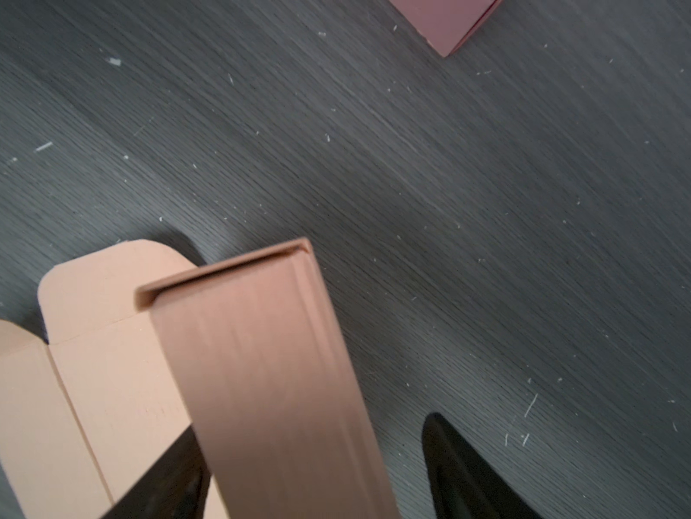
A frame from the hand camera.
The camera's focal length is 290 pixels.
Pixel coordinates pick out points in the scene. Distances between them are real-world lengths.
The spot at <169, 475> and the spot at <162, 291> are 1.6 inches apart.
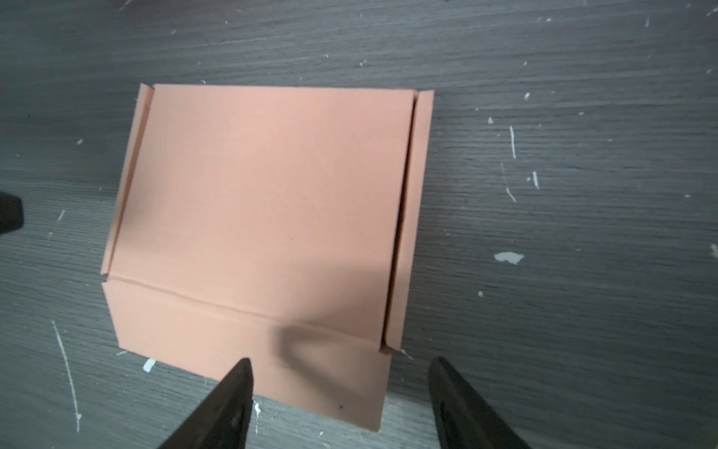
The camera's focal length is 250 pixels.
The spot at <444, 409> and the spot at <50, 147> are 13.1 inches apart.
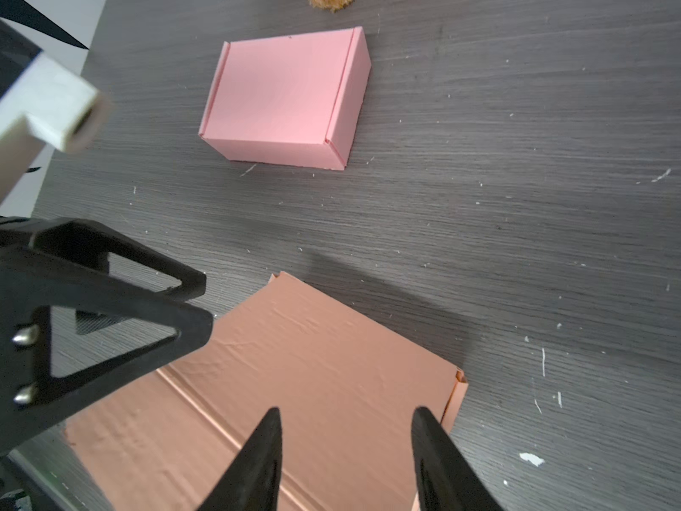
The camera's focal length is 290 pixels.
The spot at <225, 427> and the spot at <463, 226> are 7.8 inches apart.
